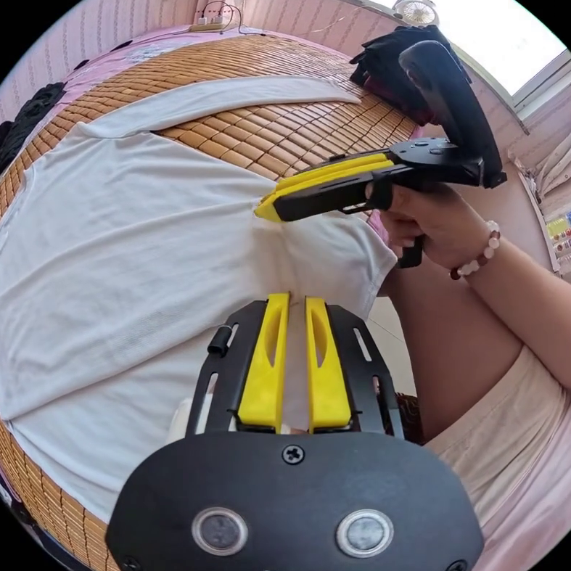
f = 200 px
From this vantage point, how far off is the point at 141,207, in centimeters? 16.0 centimeters
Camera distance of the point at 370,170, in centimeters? 11.0 centimeters
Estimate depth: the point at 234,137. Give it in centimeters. 21.3 centimeters
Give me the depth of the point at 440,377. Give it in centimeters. 16.4 centimeters
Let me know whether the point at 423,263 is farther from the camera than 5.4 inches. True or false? True
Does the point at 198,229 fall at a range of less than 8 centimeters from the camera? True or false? False
